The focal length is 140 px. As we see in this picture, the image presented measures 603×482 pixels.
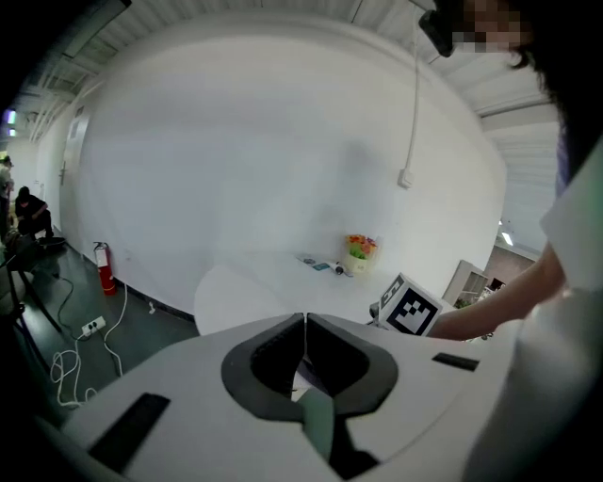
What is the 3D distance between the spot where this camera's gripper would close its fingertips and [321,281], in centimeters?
43.8

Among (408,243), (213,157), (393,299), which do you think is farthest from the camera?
(408,243)

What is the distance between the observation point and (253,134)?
57.8cm

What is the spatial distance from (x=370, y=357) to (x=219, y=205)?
0.807 m

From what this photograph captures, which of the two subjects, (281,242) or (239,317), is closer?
(239,317)

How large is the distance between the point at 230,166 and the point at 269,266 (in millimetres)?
537

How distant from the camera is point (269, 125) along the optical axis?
22.54 inches

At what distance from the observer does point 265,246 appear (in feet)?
2.410

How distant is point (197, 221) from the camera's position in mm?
670

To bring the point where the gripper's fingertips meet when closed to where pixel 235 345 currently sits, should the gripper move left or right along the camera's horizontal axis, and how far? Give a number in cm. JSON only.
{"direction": "left", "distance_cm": 4.4}

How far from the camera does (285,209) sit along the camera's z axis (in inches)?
27.32

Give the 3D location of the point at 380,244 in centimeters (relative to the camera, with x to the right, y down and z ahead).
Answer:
(40.9, 0.4, 70.7)

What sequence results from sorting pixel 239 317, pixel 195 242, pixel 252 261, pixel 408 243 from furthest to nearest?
pixel 408 243 > pixel 195 242 > pixel 252 261 > pixel 239 317

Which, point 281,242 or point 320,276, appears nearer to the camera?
point 320,276

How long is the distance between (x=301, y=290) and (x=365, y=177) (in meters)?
0.647

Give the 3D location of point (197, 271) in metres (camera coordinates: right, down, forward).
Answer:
(-0.650, 0.172, 0.748)

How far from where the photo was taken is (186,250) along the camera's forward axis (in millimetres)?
707

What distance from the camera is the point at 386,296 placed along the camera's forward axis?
0.195 metres

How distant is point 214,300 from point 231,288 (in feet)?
0.210

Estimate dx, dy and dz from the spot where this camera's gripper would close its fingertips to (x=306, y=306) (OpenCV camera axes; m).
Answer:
(0.001, 0.120, 0.263)

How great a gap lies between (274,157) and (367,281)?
74.9cm

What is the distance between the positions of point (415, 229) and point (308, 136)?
0.848 m

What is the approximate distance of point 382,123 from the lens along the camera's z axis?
0.597 meters

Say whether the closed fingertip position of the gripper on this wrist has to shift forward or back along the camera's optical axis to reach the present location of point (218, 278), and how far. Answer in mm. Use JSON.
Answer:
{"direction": "forward", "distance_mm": 258}

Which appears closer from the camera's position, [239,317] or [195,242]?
[239,317]

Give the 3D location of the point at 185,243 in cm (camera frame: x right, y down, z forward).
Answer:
(-69.3, -0.1, 69.5)

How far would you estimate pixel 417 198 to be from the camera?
0.734 m
